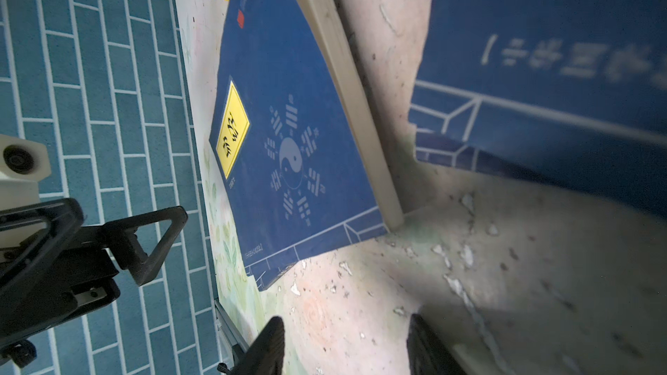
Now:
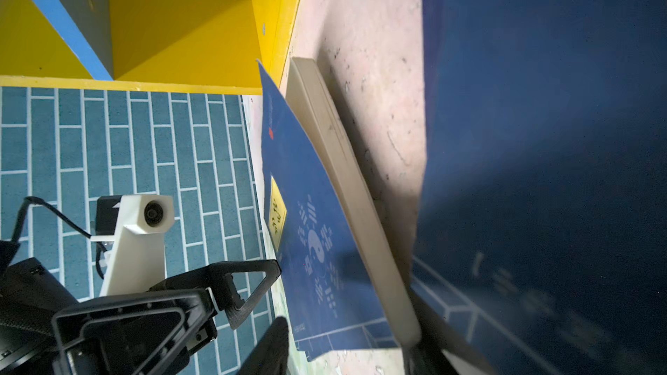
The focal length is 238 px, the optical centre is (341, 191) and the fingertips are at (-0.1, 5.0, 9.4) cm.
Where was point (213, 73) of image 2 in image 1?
out of view
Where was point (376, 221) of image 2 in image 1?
[363, 92]
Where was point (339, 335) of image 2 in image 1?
[310, 242]
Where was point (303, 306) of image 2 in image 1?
[263, 227]
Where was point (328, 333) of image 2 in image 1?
[295, 244]
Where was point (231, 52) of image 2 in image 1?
out of view
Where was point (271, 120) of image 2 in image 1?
out of view
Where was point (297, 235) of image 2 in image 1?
[263, 149]
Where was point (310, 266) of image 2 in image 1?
[278, 181]
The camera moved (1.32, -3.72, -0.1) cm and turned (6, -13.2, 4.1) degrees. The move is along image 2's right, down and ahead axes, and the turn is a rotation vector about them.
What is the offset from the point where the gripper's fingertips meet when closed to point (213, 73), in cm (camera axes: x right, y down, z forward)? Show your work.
Same point in image 1: out of view, so can't triangulate
Depth ≈ 22.6 cm
Right of the camera ≈ -12.3 cm
Down from the camera ≈ -10.6 cm
Offset = (right, down, depth) − fingertips = (-12.3, -10.6, 22.6) − (-0.1, 5.0, 9.4) = (-12.2, -15.6, 13.2) cm
Would the fingertips close on that exact spot? no
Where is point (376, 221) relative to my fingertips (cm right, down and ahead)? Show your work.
Same point in image 1: (363, 92)
Lens distortion: small
Without the rotation = (363, 92) rotated by (-6, 13.2, -4.1) degrees = (412, 113)
Parallax in y = 113 − 221 = -108 px
Pixels from centre = 113 − 191 = -78 px
Depth = (focal length × move down − pixels from centre × move ahead) ÷ parallax = (238 × (-3.72) − (-78) × (-0.1)) ÷ (-108) = (-885.36 − 7.8) ÷ (-108) = -893.16 ÷ (-108) = 8.3 cm
Right of the camera = (x − centre x) × depth ÷ focal length = (376 − 341) × 8.3 ÷ 238 = 1.2 cm
Down from the camera = (y − centre y) × depth ÷ focal length = (221 − 191) × 8.3 ÷ 238 = 1.0 cm
Offset = (right, down, depth) − fingertips = (1.2, 1.0, 8.3) − (-0.1, 5.0, 9.4) = (1.3, -4.0, -1.1) cm
Would the fingertips close on that exact spot? no
